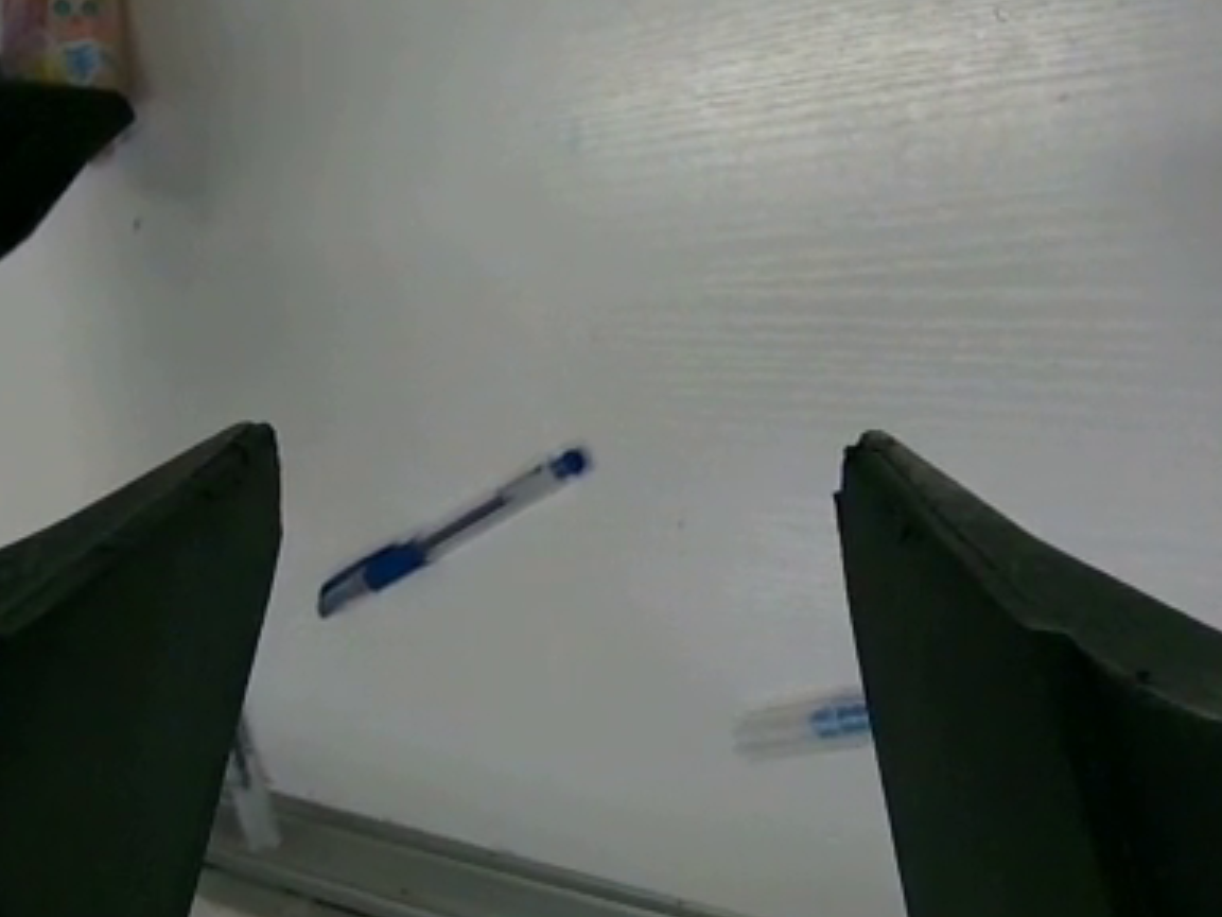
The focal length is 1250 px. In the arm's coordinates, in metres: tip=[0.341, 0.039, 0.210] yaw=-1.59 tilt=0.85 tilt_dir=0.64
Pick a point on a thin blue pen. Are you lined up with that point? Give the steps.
Thin blue pen: pixel (402, 558)
Going straight down, the gripper lands at: (1036, 222)
Offset right in the image ≈ -0.211 m
Offset up in the image ≈ -0.145 m
Image right, in the arm's axes = (cos(yaw), sin(yaw)) = (cos(-1.59), sin(-1.59)) = (-0.019, -1.000)
Image up, in the arm's axes = (-sin(yaw), cos(yaw)) = (1.000, -0.019)
Move = offset right × image right + offset up × image up = -0.211 × (-0.019, -1.000) + (-0.145) × (1.000, -0.019) = (-0.141, 0.214) m
New position = tip + move = (0.341, 0.039) + (-0.141, 0.214) = (0.200, 0.253) m
Distance to move = √((-0.141)² + 0.214²) = 0.256 m
Lined up (within 0.02 m)? 0.256 ≥ 0.02, so no
